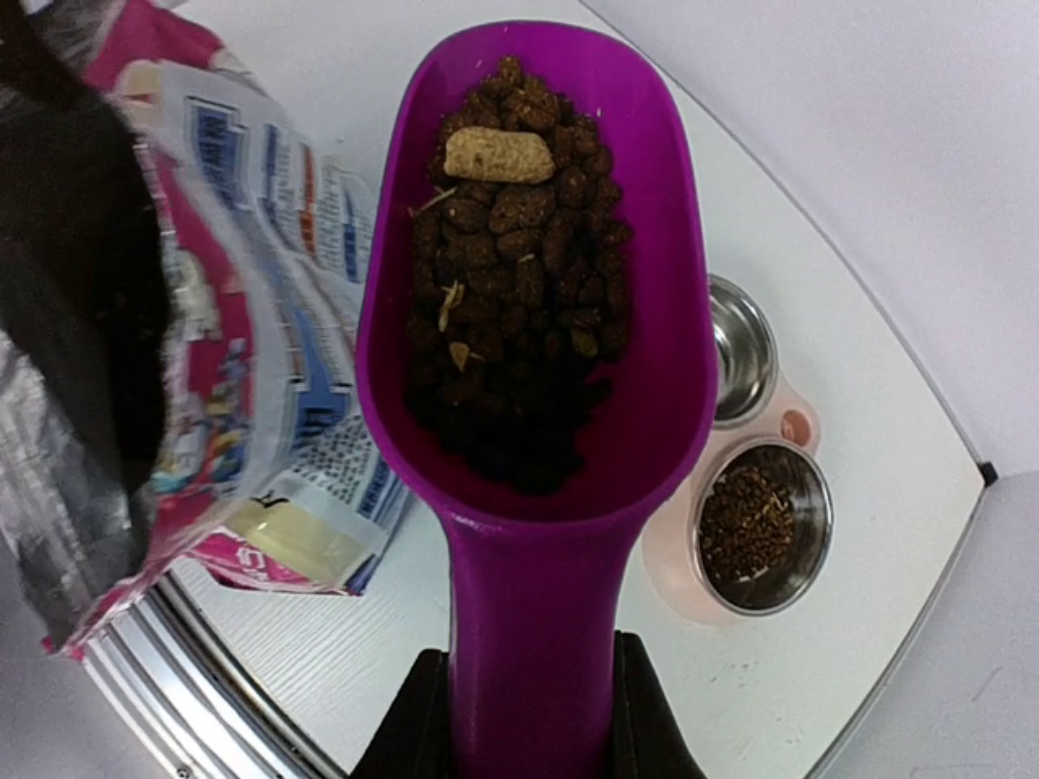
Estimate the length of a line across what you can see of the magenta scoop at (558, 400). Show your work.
True size ≈ 5.4 cm
Edges: (361, 400), (715, 400)
Apparent size = 715 - 361 = 354 px
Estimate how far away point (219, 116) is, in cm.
18.8
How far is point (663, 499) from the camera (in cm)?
7.6
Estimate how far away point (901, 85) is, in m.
0.386
